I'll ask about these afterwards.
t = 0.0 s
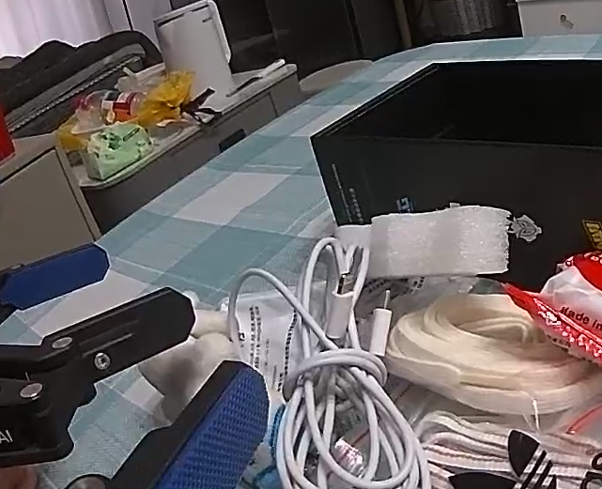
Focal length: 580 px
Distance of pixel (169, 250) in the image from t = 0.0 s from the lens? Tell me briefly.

Maybe 0.415 m.

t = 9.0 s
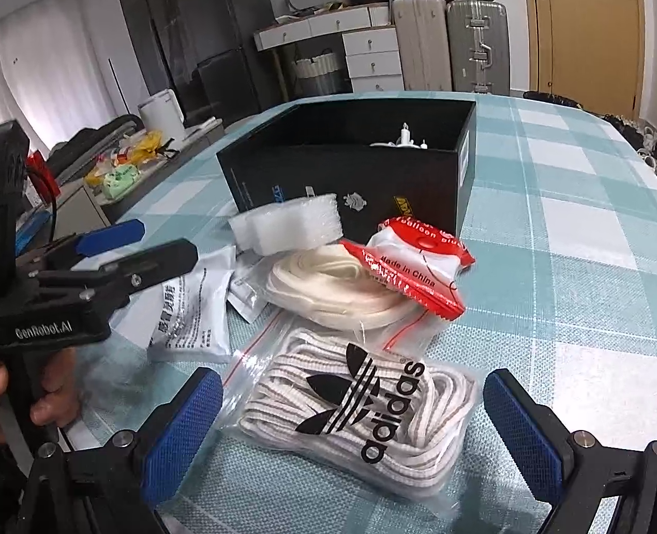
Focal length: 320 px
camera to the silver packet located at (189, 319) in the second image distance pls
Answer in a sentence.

It's roughly 0.191 m from the lens.

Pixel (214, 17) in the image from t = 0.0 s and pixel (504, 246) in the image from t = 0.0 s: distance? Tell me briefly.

Best guess: 1.208 m.

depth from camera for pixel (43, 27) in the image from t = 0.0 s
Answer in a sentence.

The camera is 3.332 m from pixel (43, 27) in the image from t = 0.0 s.

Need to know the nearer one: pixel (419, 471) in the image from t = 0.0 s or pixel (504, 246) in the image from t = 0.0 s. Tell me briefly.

pixel (419, 471) in the image from t = 0.0 s

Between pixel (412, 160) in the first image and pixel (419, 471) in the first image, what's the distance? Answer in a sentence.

That's roughly 0.139 m.

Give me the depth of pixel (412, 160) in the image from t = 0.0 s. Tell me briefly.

Somewhere near 0.248 m.

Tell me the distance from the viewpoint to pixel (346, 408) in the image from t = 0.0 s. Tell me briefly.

Approximately 0.183 m.

